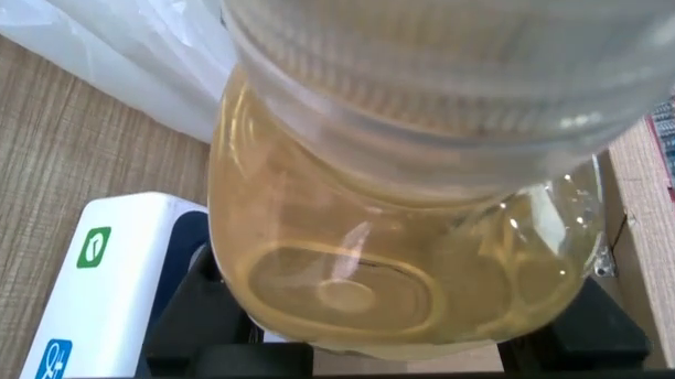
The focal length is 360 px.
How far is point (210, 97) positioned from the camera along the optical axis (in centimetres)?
19.0

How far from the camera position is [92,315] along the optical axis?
0.14 meters

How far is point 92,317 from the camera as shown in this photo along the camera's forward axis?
0.14 meters

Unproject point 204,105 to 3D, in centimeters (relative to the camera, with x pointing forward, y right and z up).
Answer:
(19.7, -7.4, 4.7)

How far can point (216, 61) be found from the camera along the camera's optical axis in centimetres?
16.6

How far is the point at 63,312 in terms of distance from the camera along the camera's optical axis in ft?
0.47

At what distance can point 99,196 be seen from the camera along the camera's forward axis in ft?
0.57

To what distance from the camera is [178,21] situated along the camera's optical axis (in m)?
0.15

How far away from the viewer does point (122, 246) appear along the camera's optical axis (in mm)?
144

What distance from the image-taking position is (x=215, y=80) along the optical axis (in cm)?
17.8

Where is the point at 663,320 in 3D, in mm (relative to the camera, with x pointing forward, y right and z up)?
(215, 197, -79)

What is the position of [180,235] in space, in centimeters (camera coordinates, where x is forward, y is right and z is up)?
(15.1, -6.6, -1.9)
